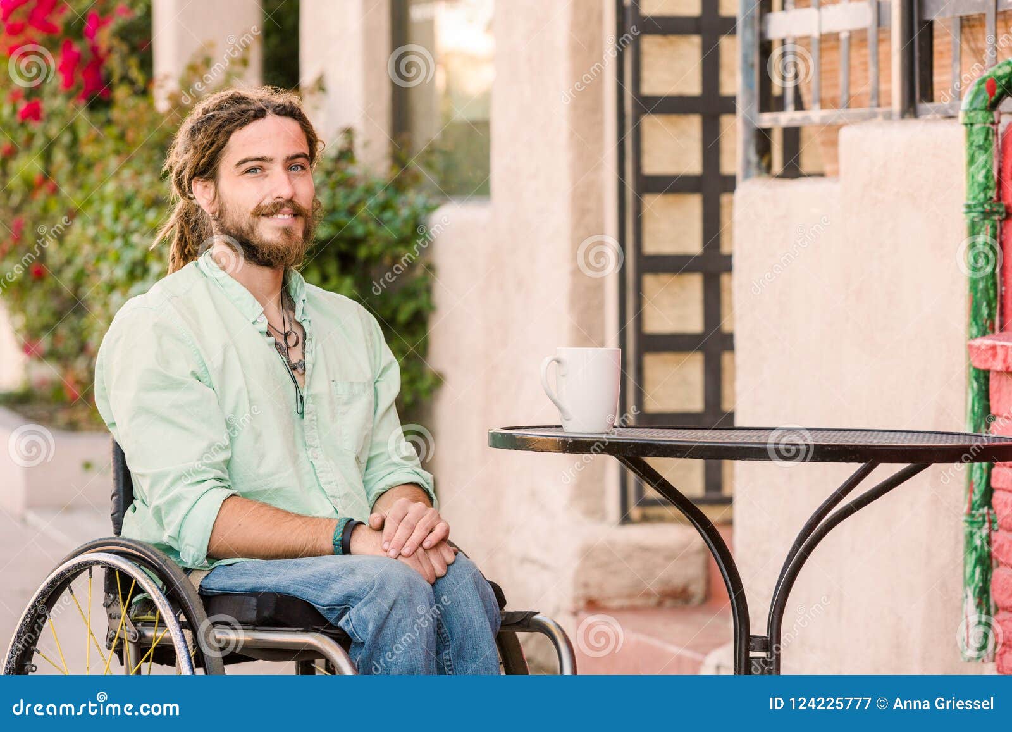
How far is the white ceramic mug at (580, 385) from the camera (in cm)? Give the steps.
Edge pixels: (581, 347), (582, 434)
Real size ≈ 15.7 cm
Apparent size = √((582 - 581)² + (434 - 347)²) = 87 px
Focal length ≈ 3130 px
Distance from the camera = focal length × real size / apparent size = 3130 × 15.7 / 87 = 564.8 cm
